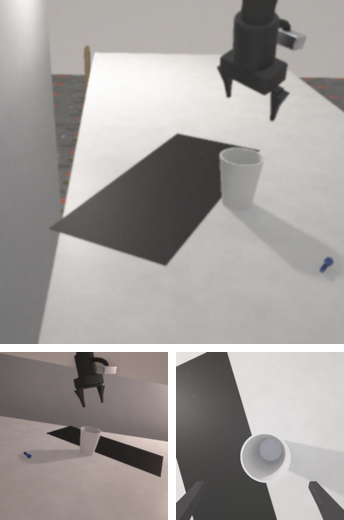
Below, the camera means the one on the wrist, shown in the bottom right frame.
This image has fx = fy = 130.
What distance is there between the cup at pixel (265, 457) and the spot at (219, 452)?
=> 4.6 in
What distance is there between the spot at (240, 515) and the spot at (308, 422)?
=> 10.9 in
What distance is there between the spot at (342, 396) and the spot at (235, 417)?
=> 9.4 in
